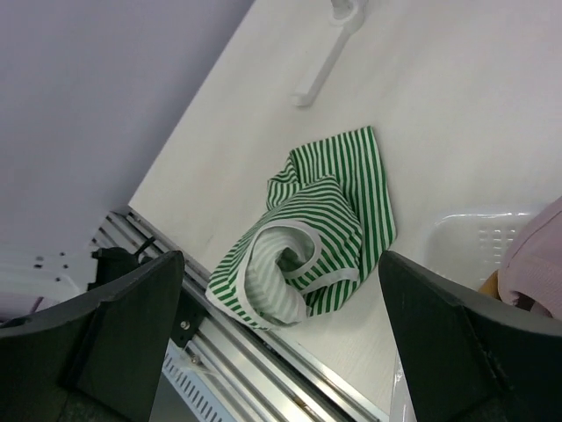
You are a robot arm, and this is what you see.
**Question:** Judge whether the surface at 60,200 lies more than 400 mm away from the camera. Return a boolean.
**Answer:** True

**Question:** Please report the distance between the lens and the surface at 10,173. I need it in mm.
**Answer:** The depth is 627 mm.

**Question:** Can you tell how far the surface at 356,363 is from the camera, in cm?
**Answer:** 39.3 cm or so.

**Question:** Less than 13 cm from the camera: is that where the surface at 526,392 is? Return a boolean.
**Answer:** True

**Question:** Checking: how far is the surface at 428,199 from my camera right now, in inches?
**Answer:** The depth is 16.5 in.

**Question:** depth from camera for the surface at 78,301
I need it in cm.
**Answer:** The surface at 78,301 sits about 9.2 cm away.

